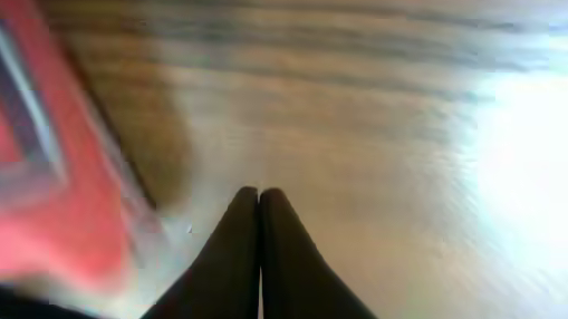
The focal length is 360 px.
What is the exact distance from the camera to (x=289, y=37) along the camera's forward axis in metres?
0.112

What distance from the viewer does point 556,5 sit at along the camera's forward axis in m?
0.090

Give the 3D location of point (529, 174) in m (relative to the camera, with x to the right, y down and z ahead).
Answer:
(0.077, 0.005, 0.118)

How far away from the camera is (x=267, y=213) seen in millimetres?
84

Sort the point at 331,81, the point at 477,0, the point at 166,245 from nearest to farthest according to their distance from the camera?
the point at 477,0, the point at 331,81, the point at 166,245

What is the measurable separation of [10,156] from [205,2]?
5.97 inches

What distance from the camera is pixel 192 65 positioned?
12.6 centimetres

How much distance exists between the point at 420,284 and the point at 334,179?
0.068 m

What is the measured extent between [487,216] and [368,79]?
66 mm

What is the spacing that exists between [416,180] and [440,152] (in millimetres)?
14

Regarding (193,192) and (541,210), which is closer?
(541,210)

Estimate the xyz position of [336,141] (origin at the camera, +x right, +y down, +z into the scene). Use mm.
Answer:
(18, -7, 130)

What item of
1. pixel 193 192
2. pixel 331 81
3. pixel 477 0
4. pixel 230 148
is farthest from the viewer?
pixel 193 192

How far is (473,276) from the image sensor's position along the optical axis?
5.98 inches

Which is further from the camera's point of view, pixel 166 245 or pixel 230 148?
pixel 166 245

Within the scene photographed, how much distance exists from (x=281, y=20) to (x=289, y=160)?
0.054 meters

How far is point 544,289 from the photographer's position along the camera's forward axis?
0.146m

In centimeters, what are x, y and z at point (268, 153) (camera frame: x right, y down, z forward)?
(-0.6, -0.3, 14.3)

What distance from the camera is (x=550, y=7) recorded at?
0.297 feet

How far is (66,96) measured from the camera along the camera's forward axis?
0.509ft

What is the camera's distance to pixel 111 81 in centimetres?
14.3

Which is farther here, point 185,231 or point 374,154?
point 185,231

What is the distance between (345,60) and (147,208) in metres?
0.135
